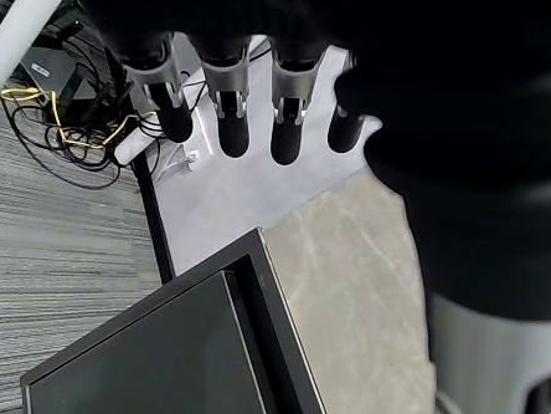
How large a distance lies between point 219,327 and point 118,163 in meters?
0.819

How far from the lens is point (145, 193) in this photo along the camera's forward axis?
3.415 ft

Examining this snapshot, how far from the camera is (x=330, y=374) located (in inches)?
10.56

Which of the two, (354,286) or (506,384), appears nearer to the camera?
(506,384)

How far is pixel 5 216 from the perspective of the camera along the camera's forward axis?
744 mm

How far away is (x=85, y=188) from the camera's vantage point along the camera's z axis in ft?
2.970

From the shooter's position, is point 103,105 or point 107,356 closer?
point 107,356

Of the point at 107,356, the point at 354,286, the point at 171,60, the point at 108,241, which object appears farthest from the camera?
the point at 108,241

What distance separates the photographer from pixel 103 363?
39.5cm

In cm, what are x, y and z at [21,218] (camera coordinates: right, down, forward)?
(-50.5, 2.2, 76.6)

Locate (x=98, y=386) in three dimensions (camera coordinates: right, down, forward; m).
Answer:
(-0.182, 0.184, 0.395)

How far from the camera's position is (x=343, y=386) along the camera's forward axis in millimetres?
262

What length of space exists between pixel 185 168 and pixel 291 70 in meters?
0.891

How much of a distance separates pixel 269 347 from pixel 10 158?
0.774 metres

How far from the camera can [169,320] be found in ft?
1.159

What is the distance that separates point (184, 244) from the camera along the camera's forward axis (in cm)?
95.8

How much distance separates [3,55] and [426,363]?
86.3 centimetres

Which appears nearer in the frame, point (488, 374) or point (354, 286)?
point (488, 374)

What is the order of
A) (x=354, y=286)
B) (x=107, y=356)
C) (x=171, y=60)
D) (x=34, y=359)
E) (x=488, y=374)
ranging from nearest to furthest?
(x=488, y=374), (x=171, y=60), (x=354, y=286), (x=107, y=356), (x=34, y=359)

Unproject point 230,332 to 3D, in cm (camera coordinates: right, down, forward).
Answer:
(-3.7, 10.3, 31.6)

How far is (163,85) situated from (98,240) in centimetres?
82.4

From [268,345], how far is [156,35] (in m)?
0.254

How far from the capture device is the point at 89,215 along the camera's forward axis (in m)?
0.882
